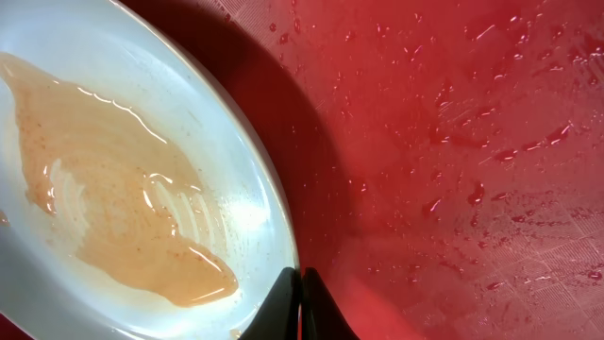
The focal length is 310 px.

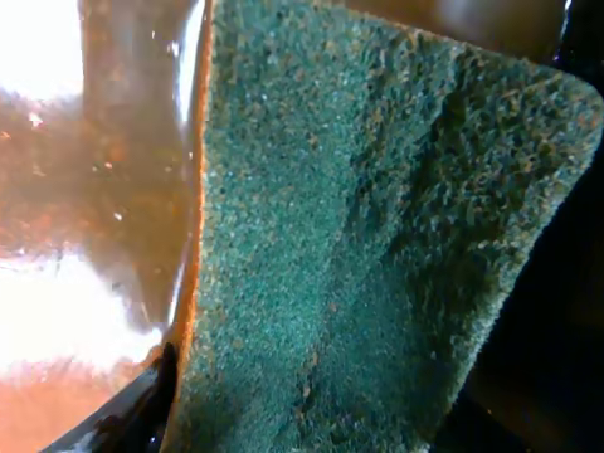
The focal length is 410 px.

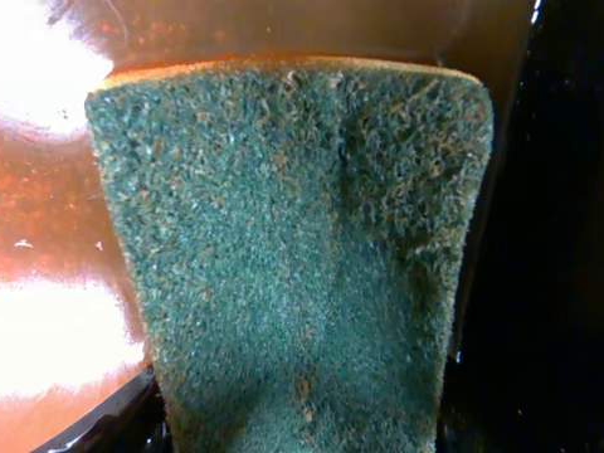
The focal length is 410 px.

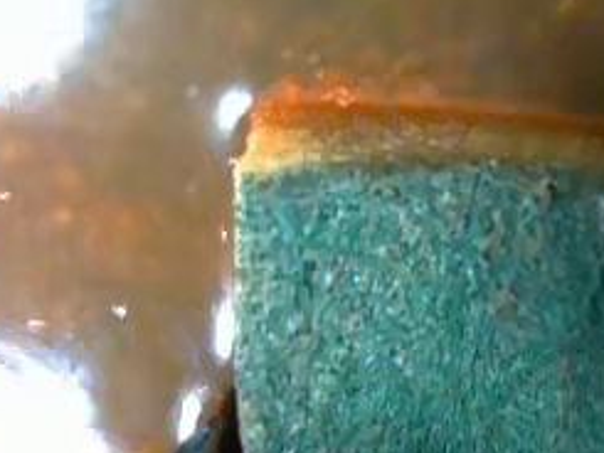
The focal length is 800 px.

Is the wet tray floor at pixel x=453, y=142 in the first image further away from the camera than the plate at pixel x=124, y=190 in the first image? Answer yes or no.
No

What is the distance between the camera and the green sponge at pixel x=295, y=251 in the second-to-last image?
Roughly 7.2 centimetres

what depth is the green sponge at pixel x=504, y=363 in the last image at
Roughly 7.2 centimetres

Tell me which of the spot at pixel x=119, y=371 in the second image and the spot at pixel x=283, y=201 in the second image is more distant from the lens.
The spot at pixel x=119, y=371 in the second image

